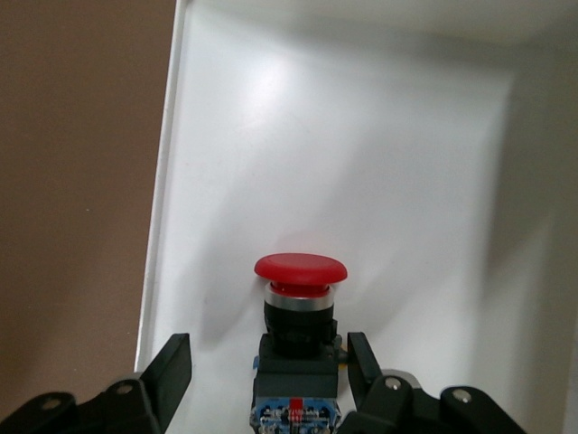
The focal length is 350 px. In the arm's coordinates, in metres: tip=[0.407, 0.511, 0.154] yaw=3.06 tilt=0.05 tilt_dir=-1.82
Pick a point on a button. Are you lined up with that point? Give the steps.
Button: pixel (299, 343)
Where the gripper would land: (267, 345)
Gap right in the image ≈ 0.014 m
Gap up in the image ≈ 0.012 m
Image right, in the arm's axes = (cos(yaw), sin(yaw)) = (cos(3.06), sin(3.06)) = (-0.997, 0.082)
Image up, in the arm's axes = (-sin(yaw), cos(yaw)) = (-0.082, -0.997)
Move = gap right · image right + gap up · image up = 0.014 · (-0.997, 0.082) + 0.012 · (-0.082, -0.997) = (-0.015, -0.011) m
New position = tip + move = (0.407, 0.511) + (-0.015, -0.011) = (0.392, 0.500) m
Length of the move = √((-0.015)² + (-0.011)²) = 0.019 m
Lined up (within 0.02 m)? 0.019 < 0.02, so yes
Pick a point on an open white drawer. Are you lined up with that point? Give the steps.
Open white drawer: pixel (379, 164)
Where the gripper would land: (267, 345)
Gap right in the image ≈ 0.053 m
Gap up in the image ≈ 0.085 m
Image right, in the arm's axes = (cos(yaw), sin(yaw)) = (cos(3.06), sin(3.06)) = (-0.997, 0.082)
Image up, in the arm's axes = (-sin(yaw), cos(yaw)) = (-0.082, -0.997)
Move = gap right · image right + gap up · image up = 0.053 · (-0.997, 0.082) + 0.085 · (-0.082, -0.997) = (-0.060, -0.080) m
New position = tip + move = (0.407, 0.511) + (-0.060, -0.080) = (0.347, 0.431) m
Length of the move = √((-0.060)² + (-0.080)²) = 0.100 m
Lined up (within 0.02 m)? 0.100 ≥ 0.02, so no
